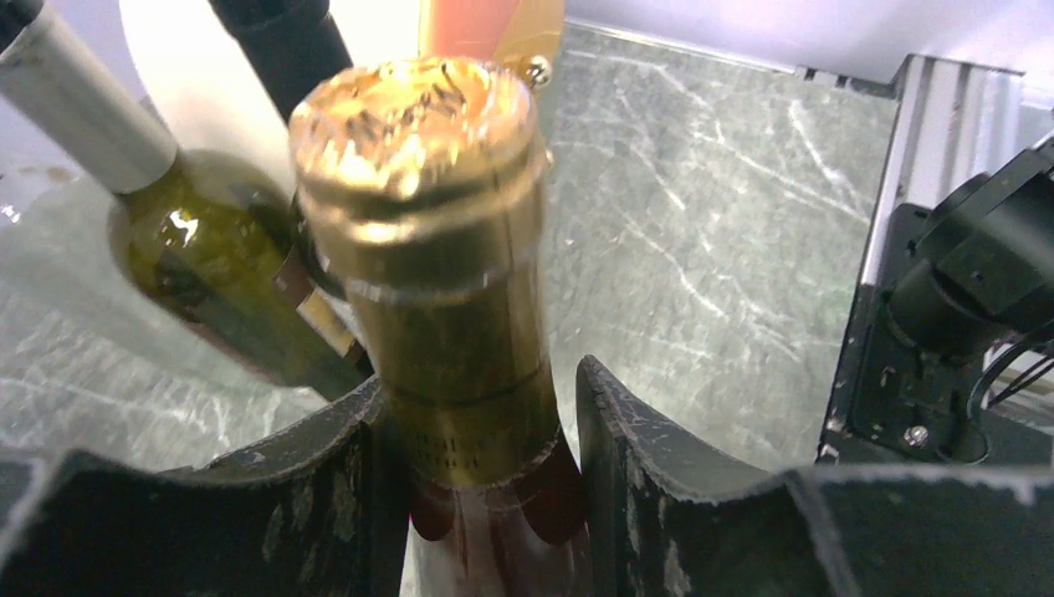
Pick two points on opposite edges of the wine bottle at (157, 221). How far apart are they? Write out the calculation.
Real span ≈ 5.8 cm
Opposite edges: (122, 267), (212, 151)
Apparent span = sqrt((212 - 122)^2 + (267 - 151)^2) = 147 px
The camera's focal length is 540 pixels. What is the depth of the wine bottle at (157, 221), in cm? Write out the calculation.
Distance = focal length * real span / apparent span = 540 * 5.8 / 147 = 21.3 cm
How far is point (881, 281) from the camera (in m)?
0.39
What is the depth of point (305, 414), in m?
0.38
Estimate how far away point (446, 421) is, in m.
0.09
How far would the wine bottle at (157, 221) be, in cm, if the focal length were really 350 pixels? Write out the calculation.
Distance = focal length * real span / apparent span = 350 * 5.8 / 147 = 13.8 cm
